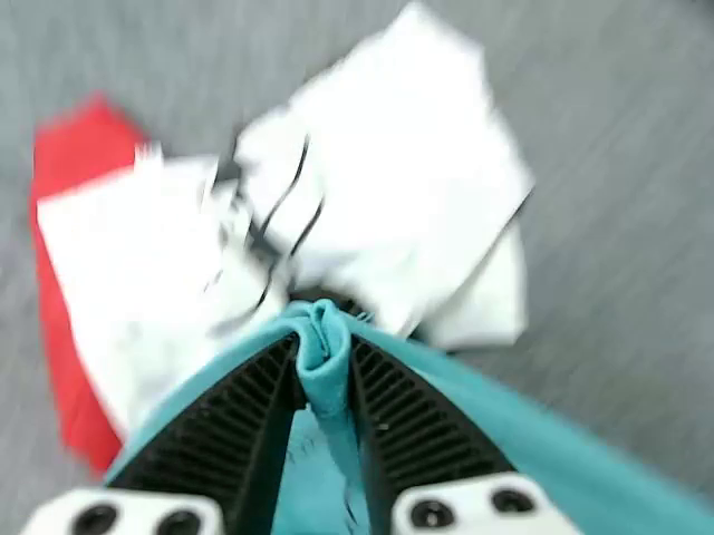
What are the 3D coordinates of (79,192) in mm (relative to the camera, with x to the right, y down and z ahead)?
(-162, -43, 313)

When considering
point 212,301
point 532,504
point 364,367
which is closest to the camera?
point 532,504

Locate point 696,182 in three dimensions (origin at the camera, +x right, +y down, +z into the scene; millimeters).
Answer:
(245, -55, 353)

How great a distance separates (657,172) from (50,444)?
1.432 ft

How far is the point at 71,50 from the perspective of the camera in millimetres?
356

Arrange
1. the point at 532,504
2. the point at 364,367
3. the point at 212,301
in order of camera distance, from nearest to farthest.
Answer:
1. the point at 532,504
2. the point at 364,367
3. the point at 212,301

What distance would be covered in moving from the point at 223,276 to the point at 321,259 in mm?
63

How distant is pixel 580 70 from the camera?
362mm

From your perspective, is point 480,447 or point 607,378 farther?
point 607,378

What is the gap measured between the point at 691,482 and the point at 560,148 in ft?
0.76

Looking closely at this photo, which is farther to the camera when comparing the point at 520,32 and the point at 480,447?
the point at 520,32

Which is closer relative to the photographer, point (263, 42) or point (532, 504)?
point (532, 504)

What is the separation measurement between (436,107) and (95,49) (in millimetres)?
241

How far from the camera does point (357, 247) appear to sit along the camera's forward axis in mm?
323

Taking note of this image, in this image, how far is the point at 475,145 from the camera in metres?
0.34

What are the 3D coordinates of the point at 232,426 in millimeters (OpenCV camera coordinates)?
(-20, 30, 93)

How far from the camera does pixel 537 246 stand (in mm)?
343

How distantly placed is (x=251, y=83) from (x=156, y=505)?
1.070 ft

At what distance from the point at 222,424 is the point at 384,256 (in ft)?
0.77

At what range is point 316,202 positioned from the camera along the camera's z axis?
0.33m

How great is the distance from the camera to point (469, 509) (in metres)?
0.07

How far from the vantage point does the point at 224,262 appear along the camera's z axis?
0.29m

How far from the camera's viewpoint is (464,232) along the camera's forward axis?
0.33 meters
